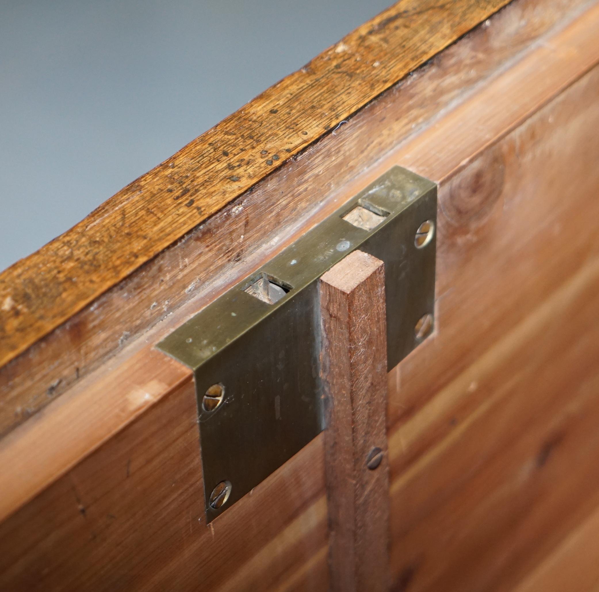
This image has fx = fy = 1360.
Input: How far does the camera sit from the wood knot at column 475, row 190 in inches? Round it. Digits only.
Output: 15
